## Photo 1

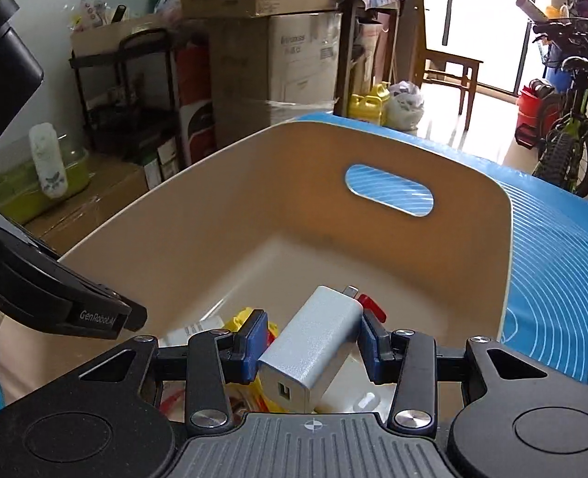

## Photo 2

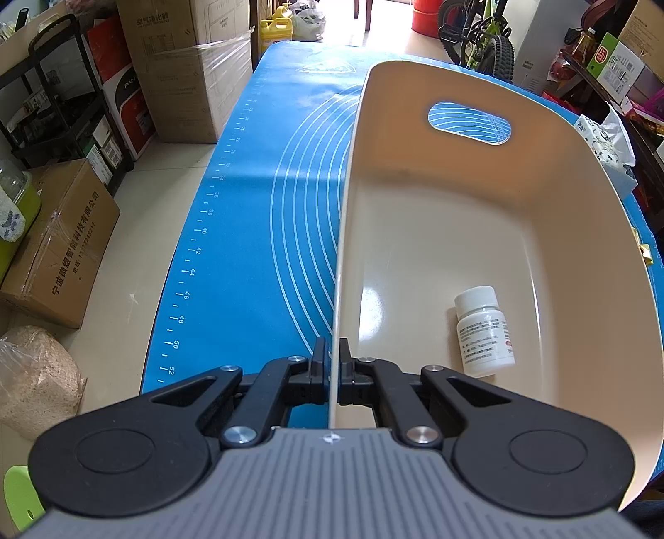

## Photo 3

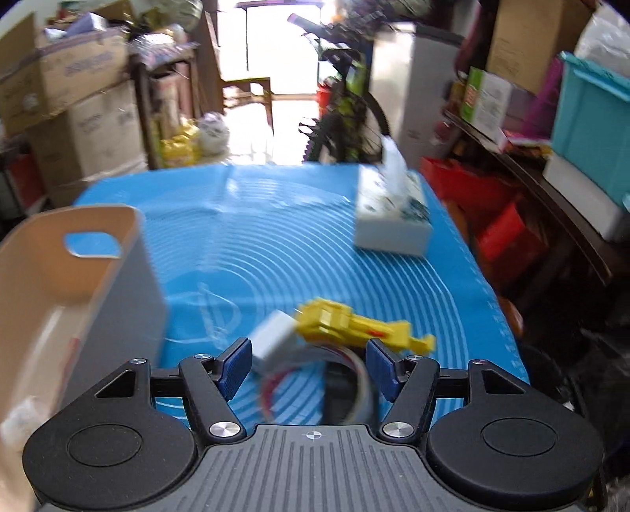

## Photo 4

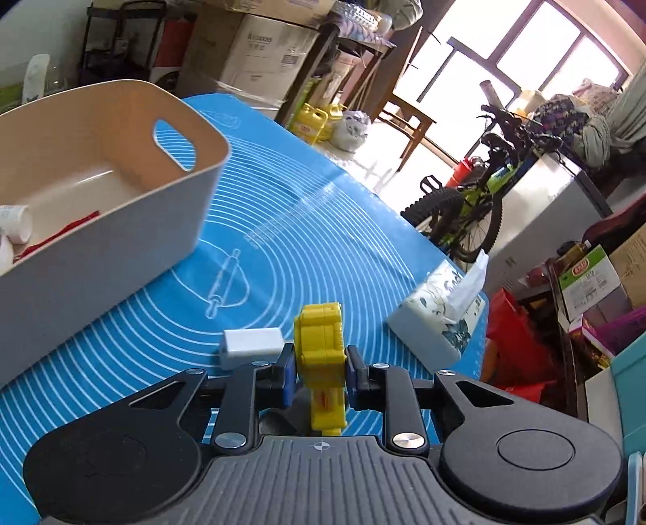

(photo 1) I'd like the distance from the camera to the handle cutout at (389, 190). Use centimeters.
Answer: 42 cm.
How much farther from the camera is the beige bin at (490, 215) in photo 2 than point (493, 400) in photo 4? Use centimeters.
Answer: 20 cm.
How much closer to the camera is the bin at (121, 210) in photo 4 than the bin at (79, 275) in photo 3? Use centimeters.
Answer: 12 cm.
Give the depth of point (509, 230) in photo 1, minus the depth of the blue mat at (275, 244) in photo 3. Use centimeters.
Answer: -17 cm.
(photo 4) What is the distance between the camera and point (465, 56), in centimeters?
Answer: 197 cm.
